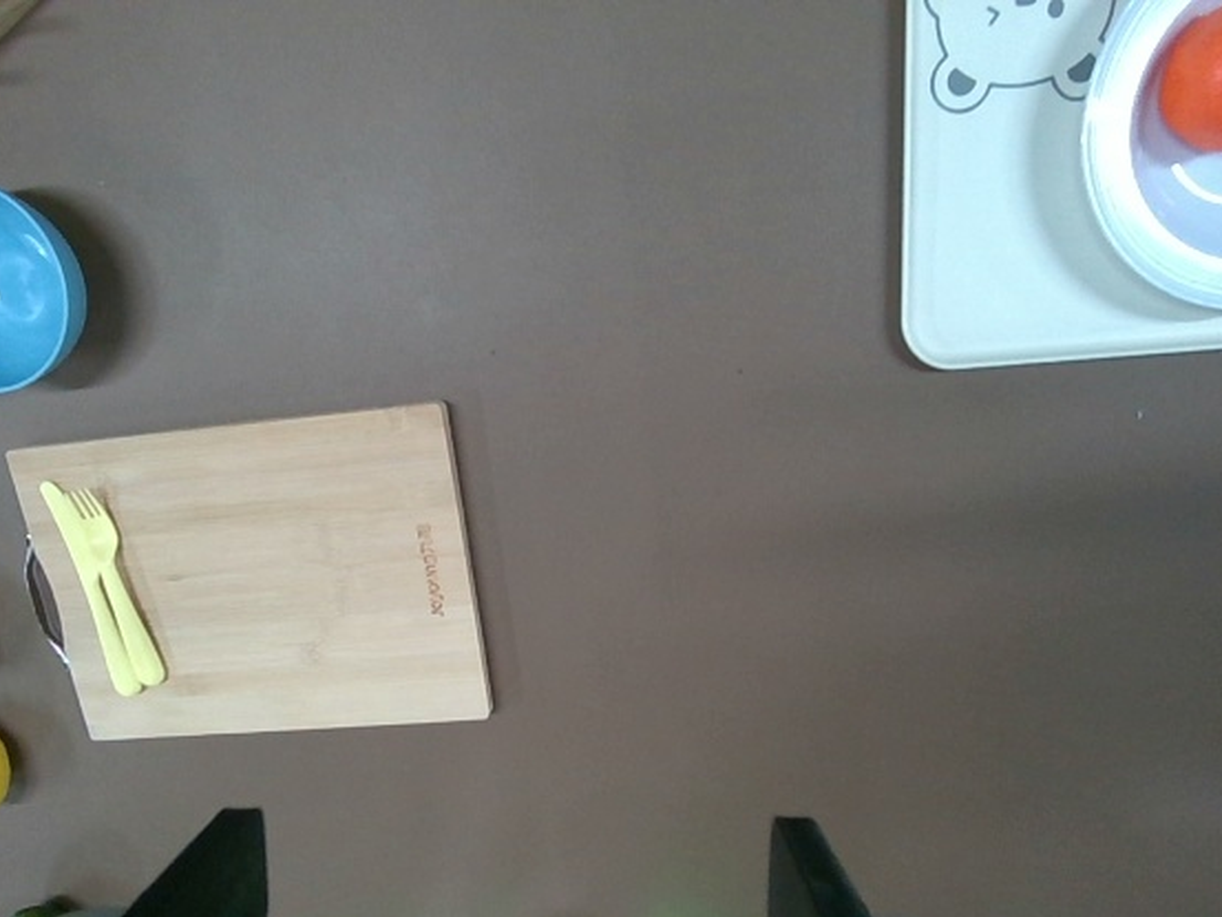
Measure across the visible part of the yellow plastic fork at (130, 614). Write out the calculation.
Physical span ≈ 15.5 cm
Opposite edges: (83, 488), (156, 683)
Apparent span = √((156 - 83)² + (683 - 488)²) = 208 px
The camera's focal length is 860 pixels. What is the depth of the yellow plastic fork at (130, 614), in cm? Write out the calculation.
Depth = focal length × physical span / apparent span = 860 × 15.5 / 208 = 64.1 cm
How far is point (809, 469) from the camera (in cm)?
58.7
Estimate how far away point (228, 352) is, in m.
0.60
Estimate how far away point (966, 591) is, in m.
0.60
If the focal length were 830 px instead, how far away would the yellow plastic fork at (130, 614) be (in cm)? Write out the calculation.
Depth = focal length × physical span / apparent span = 830 × 15.5 / 208 = 61.9 cm
